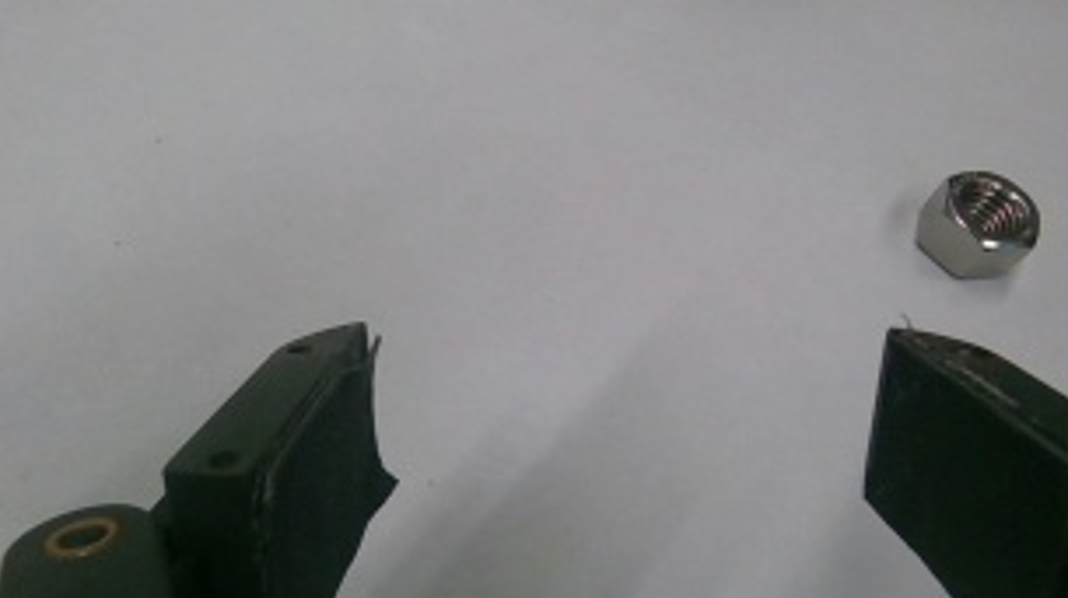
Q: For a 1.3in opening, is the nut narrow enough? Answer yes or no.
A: yes
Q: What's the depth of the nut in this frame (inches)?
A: 6.4
